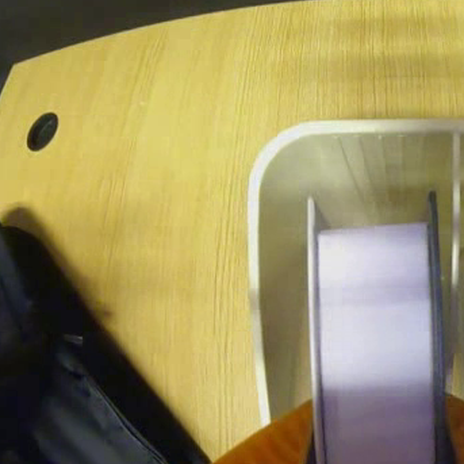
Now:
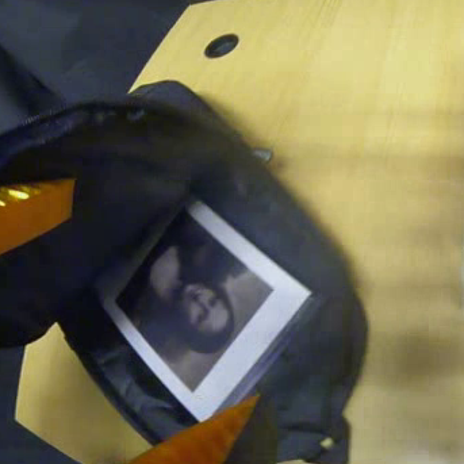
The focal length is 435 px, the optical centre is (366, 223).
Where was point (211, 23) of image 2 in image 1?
[32, 97]
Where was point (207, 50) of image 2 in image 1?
[29, 139]
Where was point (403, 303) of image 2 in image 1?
hidden
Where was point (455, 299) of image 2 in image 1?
hidden
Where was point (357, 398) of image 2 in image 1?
out of view
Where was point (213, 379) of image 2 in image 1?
out of view
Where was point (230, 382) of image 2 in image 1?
out of view
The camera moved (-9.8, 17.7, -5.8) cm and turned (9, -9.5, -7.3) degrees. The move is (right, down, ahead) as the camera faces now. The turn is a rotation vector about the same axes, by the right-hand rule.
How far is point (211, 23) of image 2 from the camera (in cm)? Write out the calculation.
In image 1: (32, 97)
Lens distortion: too large to triangulate
Depth by eye: about 59.0 cm
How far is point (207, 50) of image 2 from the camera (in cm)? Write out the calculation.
In image 1: (29, 139)
Lens distortion: too large to triangulate
Depth by eye: about 56.0 cm
